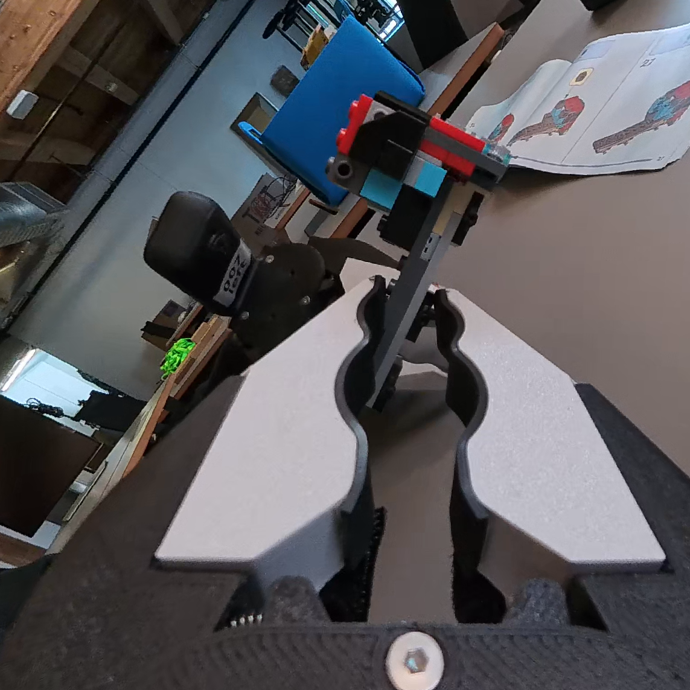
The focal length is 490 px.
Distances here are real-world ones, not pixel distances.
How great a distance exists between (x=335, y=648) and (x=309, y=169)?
1349mm

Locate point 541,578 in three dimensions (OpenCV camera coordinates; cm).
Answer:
(2.7, 3.1, 6.3)

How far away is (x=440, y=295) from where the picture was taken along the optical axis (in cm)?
12.3

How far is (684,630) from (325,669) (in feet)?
0.137

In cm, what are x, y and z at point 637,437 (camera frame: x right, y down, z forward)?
(5.1, 1.6, 7.7)

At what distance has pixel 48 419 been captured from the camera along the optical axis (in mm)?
2299

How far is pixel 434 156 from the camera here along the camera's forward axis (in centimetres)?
11.9

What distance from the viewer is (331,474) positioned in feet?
0.254

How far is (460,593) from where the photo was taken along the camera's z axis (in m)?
0.196

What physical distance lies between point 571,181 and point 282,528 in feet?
1.039

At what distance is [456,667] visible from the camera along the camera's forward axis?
50mm

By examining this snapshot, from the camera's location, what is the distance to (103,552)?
7.0 centimetres

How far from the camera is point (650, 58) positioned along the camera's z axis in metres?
0.301

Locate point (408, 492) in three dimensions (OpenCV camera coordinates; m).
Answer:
(0.038, 0.080, 0.266)

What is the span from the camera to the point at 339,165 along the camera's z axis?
0.130 m
